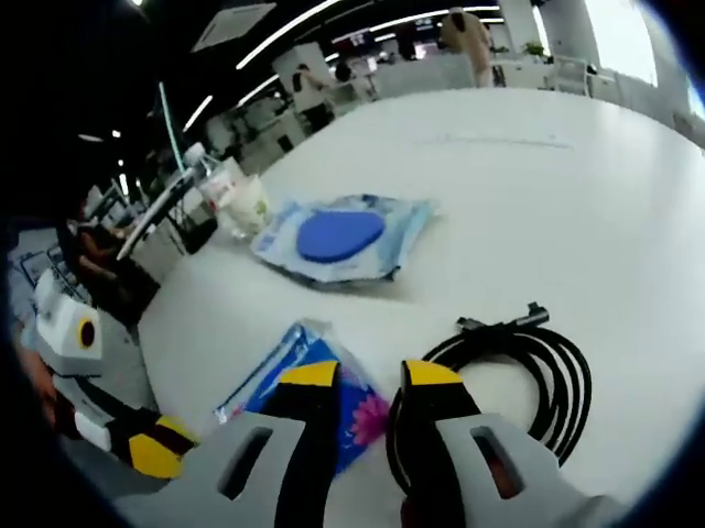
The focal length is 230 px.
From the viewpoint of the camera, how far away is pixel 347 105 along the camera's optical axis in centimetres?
240.7

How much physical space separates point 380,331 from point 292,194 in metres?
0.322

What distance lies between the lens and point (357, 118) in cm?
71.2

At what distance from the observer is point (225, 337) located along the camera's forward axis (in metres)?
0.210

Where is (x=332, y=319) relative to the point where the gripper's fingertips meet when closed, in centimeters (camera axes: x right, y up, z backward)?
(-3.6, 0.7, -5.4)

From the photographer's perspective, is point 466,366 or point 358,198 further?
point 358,198

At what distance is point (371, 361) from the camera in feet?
0.482

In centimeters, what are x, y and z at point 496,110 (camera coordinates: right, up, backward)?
(31.1, 34.7, -40.1)

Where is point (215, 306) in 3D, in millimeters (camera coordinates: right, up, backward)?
(-190, -62, -254)

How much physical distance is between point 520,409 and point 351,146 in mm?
517

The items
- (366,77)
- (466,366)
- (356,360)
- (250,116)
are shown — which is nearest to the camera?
(466,366)

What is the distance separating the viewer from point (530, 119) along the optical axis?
0.324 metres

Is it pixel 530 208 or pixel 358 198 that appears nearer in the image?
pixel 530 208

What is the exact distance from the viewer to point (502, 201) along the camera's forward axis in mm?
202

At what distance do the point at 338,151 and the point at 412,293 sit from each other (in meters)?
0.418

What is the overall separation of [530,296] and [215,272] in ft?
1.288

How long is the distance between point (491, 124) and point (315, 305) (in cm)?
43.8

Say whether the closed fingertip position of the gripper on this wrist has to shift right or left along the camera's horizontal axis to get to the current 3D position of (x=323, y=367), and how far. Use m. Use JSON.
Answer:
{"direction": "left", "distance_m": 0.028}

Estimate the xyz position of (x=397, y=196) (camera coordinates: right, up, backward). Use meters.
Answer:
(0.041, 0.074, -0.271)

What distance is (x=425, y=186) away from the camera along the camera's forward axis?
26.5 centimetres

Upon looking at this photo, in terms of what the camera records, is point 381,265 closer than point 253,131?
Yes

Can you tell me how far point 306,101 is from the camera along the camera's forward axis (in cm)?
272.1

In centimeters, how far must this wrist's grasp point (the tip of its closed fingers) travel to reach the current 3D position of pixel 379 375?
2.3

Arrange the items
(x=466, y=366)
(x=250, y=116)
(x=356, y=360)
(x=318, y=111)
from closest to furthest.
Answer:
(x=466, y=366)
(x=356, y=360)
(x=318, y=111)
(x=250, y=116)

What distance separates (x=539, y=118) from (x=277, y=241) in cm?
55.3

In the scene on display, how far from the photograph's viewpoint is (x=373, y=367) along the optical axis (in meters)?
0.143

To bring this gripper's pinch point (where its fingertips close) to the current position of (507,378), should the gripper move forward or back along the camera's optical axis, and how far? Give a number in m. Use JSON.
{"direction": "back", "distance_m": 0.023}
